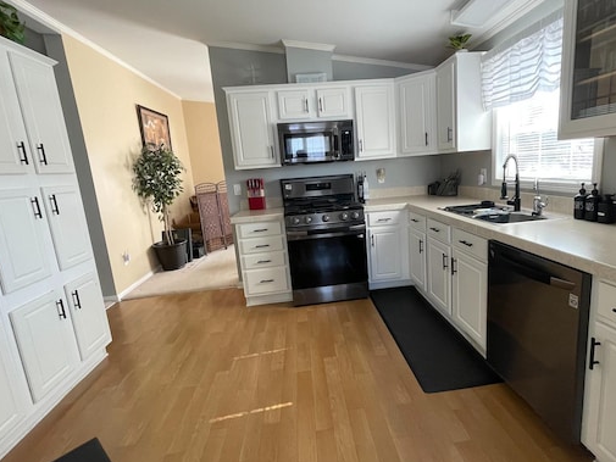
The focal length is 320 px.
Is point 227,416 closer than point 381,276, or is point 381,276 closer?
point 227,416

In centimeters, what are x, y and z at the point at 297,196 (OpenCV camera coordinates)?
(-10, -37, 347)

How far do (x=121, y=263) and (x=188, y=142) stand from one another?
3.43m

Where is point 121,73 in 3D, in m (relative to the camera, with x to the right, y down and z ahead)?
(-2.41, -2.06, 4.38)

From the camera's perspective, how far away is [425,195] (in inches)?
145

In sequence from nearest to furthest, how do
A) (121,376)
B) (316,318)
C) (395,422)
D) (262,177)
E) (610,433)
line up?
(610,433) → (395,422) → (121,376) → (316,318) → (262,177)

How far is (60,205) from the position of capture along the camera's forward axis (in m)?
2.32

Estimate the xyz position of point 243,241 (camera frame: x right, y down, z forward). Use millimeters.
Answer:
(-616, 104, 3224)

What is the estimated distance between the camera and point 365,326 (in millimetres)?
2710

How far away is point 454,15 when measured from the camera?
7.91 feet

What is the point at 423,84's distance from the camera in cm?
310

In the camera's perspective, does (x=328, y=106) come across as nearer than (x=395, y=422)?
No

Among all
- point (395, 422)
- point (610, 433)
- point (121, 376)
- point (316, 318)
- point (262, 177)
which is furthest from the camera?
point (262, 177)

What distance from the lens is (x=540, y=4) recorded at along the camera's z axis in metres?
2.02

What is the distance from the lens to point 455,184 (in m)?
3.38

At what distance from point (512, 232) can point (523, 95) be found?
1246mm

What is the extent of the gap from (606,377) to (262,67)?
3758 mm

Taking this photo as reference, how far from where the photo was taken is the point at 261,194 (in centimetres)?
355

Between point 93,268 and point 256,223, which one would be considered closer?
point 93,268

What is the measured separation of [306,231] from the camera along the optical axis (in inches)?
121

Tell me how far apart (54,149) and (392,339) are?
2.74m

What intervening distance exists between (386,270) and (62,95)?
12.2ft

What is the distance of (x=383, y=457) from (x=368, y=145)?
274 cm
